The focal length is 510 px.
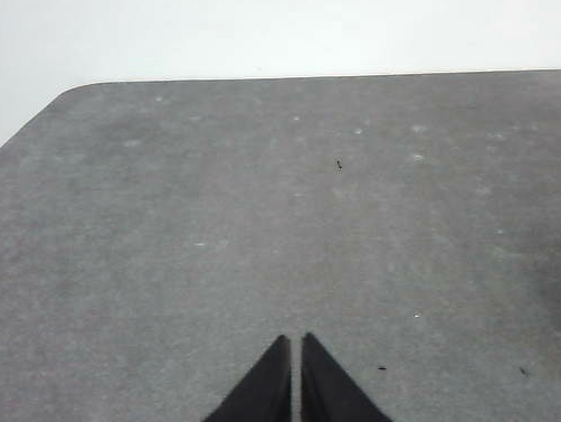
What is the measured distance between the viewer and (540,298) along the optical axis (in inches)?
12.01

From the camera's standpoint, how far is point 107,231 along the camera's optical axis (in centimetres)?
38.5

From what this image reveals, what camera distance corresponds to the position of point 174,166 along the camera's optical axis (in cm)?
47.8

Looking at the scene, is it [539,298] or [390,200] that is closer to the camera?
[539,298]

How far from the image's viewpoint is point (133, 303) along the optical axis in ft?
1.029

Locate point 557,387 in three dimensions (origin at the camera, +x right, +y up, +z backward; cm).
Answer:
(13.8, -8.8, -24.8)

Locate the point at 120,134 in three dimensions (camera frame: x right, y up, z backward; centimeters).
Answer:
(-16.9, 8.0, -54.7)

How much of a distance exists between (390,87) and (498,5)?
0.576 feet

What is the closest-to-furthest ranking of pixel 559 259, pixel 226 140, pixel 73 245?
1. pixel 559 259
2. pixel 73 245
3. pixel 226 140

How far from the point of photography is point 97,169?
1.560 ft

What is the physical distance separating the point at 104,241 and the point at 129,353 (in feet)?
0.387

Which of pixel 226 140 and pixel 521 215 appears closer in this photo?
pixel 521 215

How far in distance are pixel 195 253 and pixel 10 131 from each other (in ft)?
1.664

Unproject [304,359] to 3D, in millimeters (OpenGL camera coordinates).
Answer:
(5, -31, -105)

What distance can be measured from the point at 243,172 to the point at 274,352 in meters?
0.359

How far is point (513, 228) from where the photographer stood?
37.1cm

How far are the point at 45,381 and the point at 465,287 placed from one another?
0.809 ft

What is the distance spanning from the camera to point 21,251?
1.204ft

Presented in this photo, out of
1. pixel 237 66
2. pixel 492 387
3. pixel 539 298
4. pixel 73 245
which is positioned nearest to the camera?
pixel 492 387

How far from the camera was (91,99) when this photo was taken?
652mm

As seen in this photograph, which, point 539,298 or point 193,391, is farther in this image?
point 539,298

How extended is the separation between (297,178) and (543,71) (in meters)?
0.454

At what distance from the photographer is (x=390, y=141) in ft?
1.681
